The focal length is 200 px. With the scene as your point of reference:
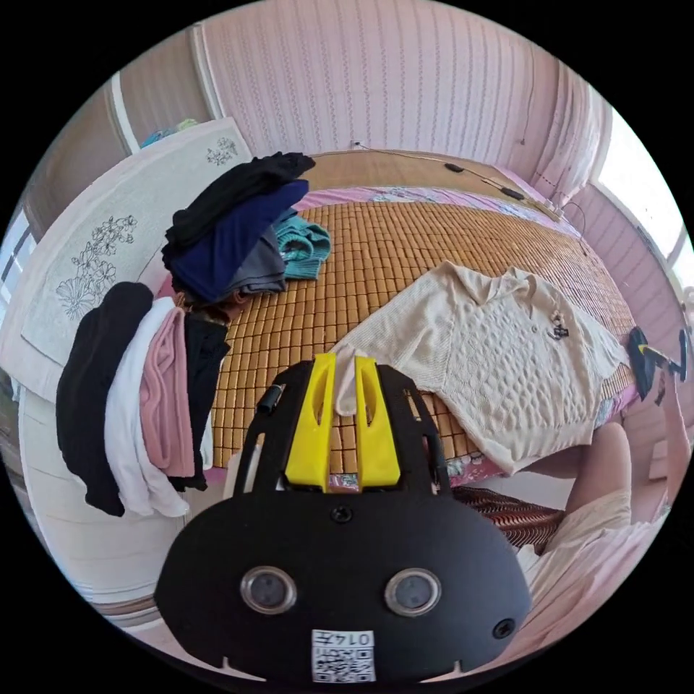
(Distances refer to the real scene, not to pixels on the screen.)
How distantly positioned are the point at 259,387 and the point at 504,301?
687mm

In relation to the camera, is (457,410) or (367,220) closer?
(457,410)

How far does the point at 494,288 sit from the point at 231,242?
27.50 inches

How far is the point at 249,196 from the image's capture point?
334 mm

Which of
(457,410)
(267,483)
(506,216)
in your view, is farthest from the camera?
(506,216)

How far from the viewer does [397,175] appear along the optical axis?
87.8 cm

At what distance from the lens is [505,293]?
1.592 feet

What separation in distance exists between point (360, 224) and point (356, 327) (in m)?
0.452

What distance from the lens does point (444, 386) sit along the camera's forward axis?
38.7 cm

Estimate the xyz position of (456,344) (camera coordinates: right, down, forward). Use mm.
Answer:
(242, -21, 423)

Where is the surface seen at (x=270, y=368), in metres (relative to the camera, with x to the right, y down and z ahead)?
(-0.181, 0.033, 0.447)

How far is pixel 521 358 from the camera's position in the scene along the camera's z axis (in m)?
0.393

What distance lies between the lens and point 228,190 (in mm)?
310

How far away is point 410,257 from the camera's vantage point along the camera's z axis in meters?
0.561

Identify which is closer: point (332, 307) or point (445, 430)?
point (445, 430)

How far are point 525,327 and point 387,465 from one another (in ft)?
1.961

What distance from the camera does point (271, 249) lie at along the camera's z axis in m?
0.435

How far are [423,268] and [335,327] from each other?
31.8 centimetres

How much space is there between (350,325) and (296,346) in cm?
13.3

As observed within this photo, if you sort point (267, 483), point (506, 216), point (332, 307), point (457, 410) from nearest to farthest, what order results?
point (267, 483) → point (457, 410) → point (332, 307) → point (506, 216)

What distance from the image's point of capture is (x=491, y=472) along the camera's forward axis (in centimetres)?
32.9

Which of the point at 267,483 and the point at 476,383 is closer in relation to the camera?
the point at 267,483

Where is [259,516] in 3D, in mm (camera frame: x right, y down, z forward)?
(-25, 46, 44)
